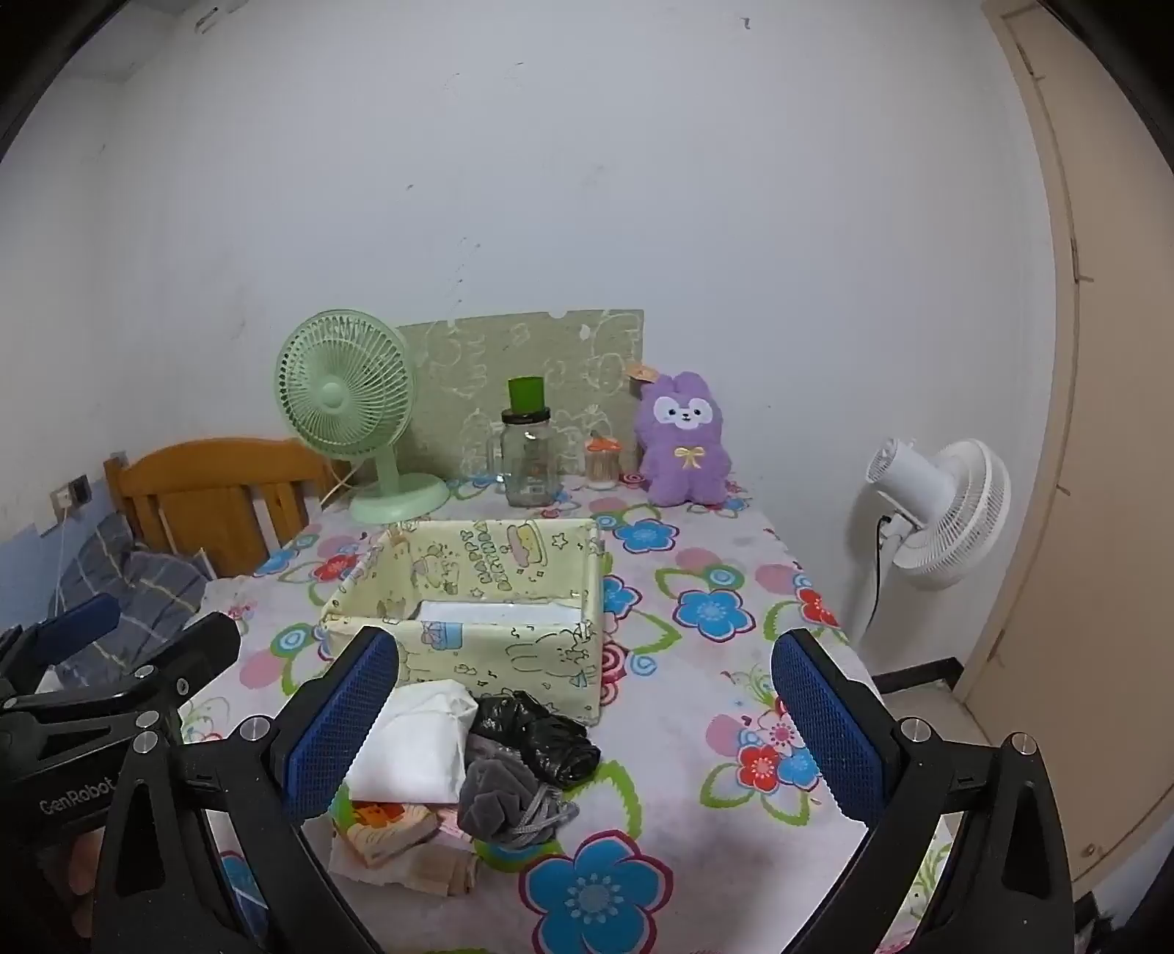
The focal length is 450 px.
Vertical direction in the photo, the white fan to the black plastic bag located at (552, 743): down.
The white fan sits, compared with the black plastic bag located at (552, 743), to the right in the photo.
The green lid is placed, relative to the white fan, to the left in this shot.
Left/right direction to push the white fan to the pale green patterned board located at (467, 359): left.
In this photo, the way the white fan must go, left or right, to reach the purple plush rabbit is left.
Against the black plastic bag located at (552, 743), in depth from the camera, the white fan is farther.
